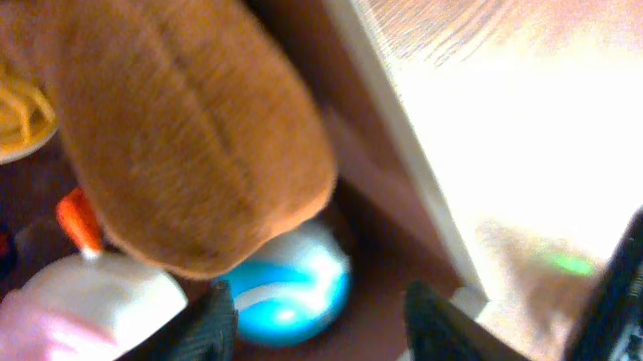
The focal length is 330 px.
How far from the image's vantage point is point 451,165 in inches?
9.35

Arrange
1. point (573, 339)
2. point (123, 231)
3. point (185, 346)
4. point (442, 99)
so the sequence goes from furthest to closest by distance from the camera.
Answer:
point (573, 339), point (442, 99), point (123, 231), point (185, 346)

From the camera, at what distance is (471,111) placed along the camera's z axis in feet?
0.794

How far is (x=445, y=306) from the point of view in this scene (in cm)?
7.4

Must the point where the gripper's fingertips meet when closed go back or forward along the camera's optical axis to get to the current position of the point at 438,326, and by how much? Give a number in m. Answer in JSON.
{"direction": "back", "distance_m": 0.025}

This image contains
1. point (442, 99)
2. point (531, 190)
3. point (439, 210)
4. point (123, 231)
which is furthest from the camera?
point (531, 190)

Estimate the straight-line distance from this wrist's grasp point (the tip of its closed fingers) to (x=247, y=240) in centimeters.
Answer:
2.7

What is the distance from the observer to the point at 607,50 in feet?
1.059

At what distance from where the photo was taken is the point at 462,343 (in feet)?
0.197

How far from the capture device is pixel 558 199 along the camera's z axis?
0.998 feet

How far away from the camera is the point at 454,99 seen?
23.4cm

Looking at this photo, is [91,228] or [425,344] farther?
[91,228]

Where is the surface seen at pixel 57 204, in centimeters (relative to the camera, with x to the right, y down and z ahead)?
(-10.9, 0.9, 13.3)

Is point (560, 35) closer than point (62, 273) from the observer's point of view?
No

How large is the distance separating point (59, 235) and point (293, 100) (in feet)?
0.380

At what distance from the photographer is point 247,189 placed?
0.095 metres

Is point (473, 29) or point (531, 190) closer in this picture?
point (473, 29)

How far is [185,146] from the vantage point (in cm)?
8.9

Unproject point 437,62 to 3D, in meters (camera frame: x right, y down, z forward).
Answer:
(0.079, -0.082, 0.224)

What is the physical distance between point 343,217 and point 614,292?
1.176 ft

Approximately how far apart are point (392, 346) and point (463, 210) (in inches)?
5.80

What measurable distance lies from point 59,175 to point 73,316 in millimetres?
65

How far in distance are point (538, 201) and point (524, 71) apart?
114 millimetres

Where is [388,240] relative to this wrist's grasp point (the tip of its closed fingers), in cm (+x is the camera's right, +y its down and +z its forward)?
(3.6, -0.3, 7.7)

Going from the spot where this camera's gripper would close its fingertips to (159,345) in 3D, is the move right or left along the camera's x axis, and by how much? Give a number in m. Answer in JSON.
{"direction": "left", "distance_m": 0.029}

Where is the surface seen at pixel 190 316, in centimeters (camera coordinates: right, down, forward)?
(-2.9, 3.0, 7.1)

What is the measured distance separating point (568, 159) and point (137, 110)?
0.359m
